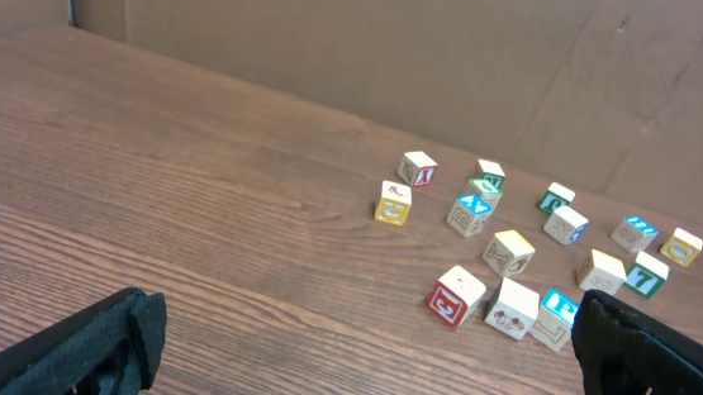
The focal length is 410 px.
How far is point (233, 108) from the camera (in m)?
0.541
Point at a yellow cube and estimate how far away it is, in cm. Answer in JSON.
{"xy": [683, 247], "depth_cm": 49.0}
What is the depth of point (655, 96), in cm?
55.0
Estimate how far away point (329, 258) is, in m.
0.351
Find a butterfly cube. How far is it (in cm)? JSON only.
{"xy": [457, 293], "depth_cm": 30.8}
